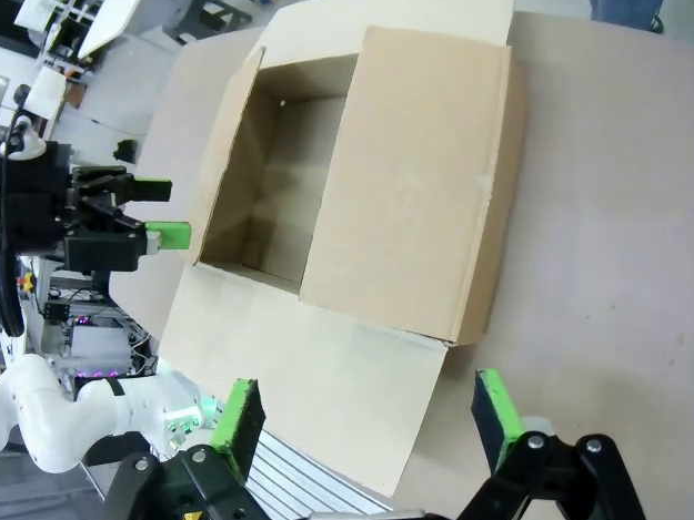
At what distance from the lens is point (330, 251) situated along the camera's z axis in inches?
11.85

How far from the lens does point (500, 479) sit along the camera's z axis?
85 mm

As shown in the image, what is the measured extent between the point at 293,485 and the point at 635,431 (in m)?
0.56

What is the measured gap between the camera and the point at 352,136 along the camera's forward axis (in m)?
0.30

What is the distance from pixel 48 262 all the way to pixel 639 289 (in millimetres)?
2140

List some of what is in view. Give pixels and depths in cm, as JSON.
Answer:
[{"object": "box", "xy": [361, 184], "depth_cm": 29.8}]

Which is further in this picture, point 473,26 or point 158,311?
point 158,311

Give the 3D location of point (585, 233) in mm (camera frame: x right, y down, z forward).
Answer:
(219, -26, 323)

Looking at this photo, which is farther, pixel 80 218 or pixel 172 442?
pixel 172 442

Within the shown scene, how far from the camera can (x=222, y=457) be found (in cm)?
10.3

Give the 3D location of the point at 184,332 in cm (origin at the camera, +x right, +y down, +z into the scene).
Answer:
(-19.2, 8.5, 44.4)

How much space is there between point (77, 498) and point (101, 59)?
182.01 inches

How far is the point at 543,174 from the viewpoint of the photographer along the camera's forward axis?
0.35 metres

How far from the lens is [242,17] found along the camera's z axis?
2.11 metres

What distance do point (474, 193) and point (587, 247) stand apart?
0.14 meters

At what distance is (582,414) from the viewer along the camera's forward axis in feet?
0.99

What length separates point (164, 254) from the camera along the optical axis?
673mm

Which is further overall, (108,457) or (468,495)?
(108,457)
